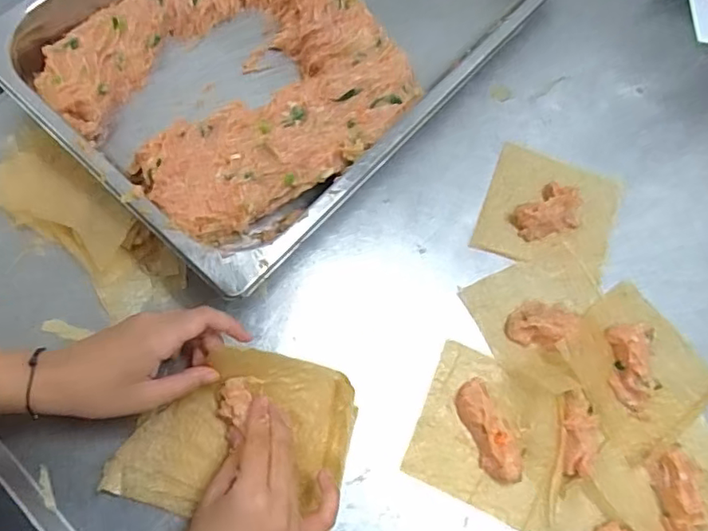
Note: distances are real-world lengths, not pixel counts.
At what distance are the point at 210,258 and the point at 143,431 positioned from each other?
14.1 cm

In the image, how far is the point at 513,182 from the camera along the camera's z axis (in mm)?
561

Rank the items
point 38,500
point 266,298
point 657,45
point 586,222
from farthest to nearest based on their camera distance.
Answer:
point 657,45 > point 586,222 > point 266,298 > point 38,500

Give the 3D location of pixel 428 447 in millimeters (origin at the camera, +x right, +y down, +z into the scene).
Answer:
(54, 141, 463)

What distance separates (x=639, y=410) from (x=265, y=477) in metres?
0.308

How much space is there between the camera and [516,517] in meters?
0.458

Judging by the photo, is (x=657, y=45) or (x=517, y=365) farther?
(x=657, y=45)

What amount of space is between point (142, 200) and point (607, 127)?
17.66 inches

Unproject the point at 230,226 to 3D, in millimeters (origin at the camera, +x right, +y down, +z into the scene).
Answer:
(-104, -32, 466)

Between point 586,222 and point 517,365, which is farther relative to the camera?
point 586,222

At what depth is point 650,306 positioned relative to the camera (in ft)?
1.780

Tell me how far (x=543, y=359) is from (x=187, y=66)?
1.369 ft

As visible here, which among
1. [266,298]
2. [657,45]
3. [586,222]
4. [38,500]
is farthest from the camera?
[657,45]

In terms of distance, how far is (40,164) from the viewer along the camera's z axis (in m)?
0.468

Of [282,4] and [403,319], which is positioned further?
[282,4]

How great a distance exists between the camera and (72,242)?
1.494ft

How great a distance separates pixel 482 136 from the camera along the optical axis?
569mm

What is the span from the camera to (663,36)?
64.6 cm

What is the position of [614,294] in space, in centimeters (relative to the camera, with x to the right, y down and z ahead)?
(22.0, 2.4, 53.7)

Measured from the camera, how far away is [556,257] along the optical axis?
54.2 cm

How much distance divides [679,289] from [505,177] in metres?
0.177

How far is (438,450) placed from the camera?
46.5 centimetres

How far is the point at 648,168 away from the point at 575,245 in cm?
11.7
